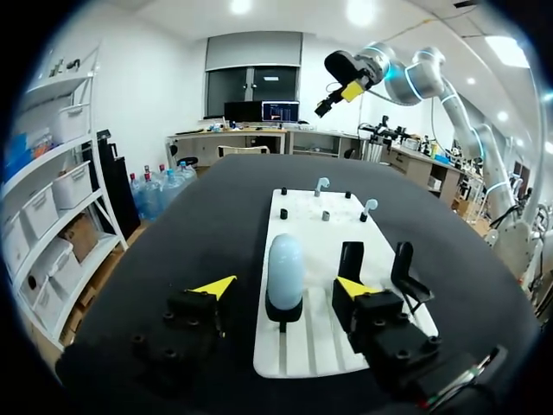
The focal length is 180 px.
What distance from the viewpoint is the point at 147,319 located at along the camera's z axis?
0.105 metres

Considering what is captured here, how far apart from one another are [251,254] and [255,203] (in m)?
0.123

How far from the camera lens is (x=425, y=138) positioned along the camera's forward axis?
1.888 m

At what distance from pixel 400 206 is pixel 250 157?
48.7 centimetres

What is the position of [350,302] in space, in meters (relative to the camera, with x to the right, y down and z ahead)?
(0.033, 0.046, 0.080)

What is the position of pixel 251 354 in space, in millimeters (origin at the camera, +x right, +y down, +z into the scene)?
(-24, 104, 101)

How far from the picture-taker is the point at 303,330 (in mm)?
115

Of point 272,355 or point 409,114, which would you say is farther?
point 409,114

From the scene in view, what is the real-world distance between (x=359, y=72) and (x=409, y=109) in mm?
3070

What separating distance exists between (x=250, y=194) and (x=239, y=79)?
285.4cm

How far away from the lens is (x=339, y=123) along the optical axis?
8.009ft

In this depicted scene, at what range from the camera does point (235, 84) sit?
7.475ft

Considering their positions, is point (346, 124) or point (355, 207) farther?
point (346, 124)

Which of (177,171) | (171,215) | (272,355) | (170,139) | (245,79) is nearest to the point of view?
(272,355)

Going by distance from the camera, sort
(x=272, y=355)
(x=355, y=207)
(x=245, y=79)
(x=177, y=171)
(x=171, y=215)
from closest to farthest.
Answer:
1. (x=272, y=355)
2. (x=171, y=215)
3. (x=355, y=207)
4. (x=177, y=171)
5. (x=245, y=79)

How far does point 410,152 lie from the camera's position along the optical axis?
5.132ft

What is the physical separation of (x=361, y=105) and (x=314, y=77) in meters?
0.844

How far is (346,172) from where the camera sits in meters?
0.503

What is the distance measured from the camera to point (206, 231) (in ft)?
0.752

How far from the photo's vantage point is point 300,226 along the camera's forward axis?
0.790 ft

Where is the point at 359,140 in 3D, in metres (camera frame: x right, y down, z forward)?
(1.046, -0.984, 2.251)

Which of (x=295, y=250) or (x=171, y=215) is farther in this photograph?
(x=171, y=215)

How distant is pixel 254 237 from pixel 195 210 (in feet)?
0.405
